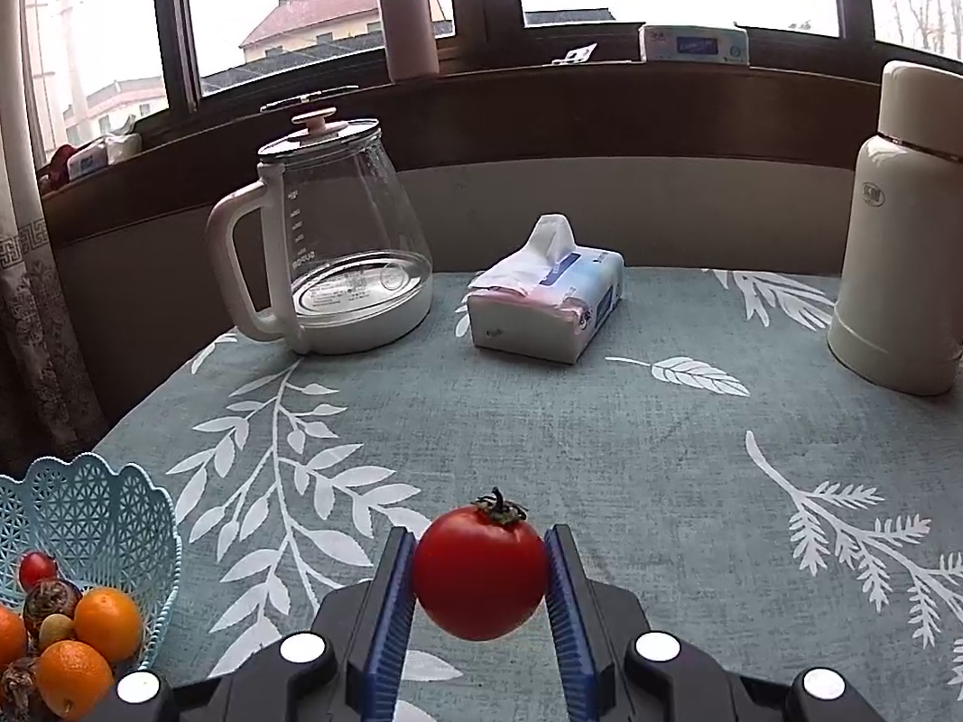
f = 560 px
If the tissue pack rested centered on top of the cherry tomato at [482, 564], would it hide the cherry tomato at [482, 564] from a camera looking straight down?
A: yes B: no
A: yes
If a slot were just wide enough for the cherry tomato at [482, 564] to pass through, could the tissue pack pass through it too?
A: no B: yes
A: no
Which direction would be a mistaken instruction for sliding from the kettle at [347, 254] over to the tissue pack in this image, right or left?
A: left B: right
A: left
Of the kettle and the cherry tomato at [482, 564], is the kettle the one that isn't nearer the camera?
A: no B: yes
B: yes
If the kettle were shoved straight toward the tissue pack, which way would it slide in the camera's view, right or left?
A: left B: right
B: right
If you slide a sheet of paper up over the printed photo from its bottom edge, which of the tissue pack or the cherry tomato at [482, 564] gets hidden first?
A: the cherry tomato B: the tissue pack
A: the cherry tomato
